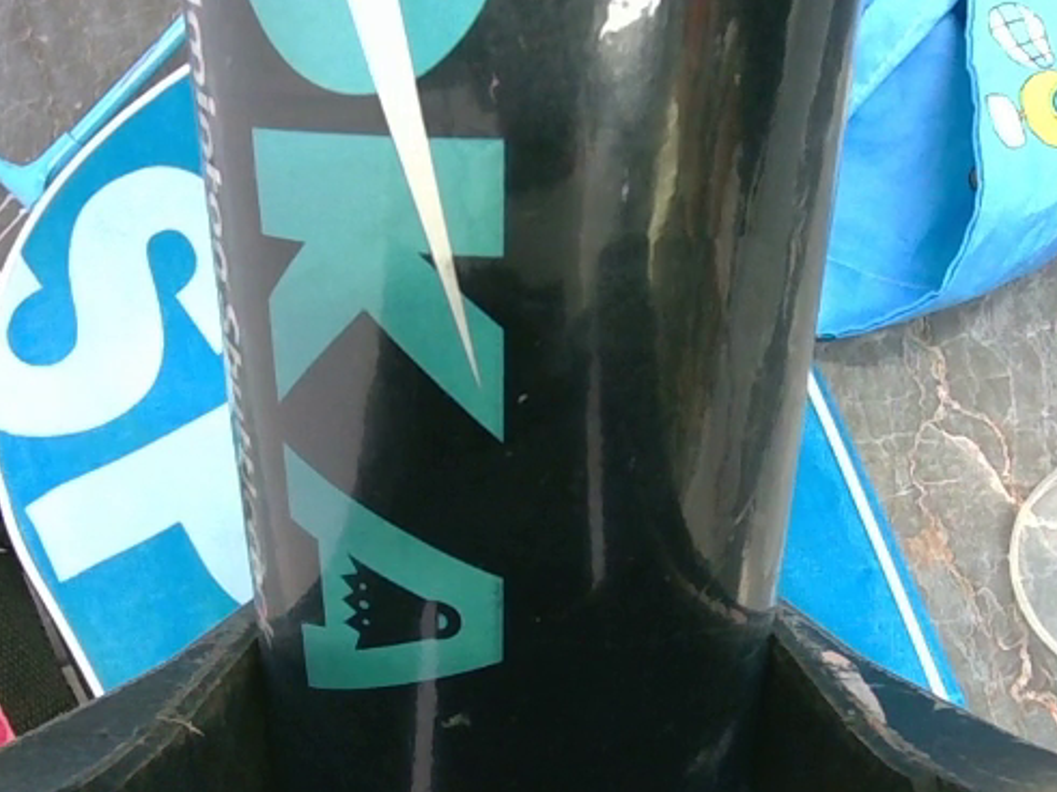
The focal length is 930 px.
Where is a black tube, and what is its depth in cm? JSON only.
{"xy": [519, 472], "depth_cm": 8.1}
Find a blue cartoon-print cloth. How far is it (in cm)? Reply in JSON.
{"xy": [1038, 78], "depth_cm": 24.8}
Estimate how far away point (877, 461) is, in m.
0.272
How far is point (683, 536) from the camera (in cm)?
8.7
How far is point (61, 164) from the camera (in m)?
0.341
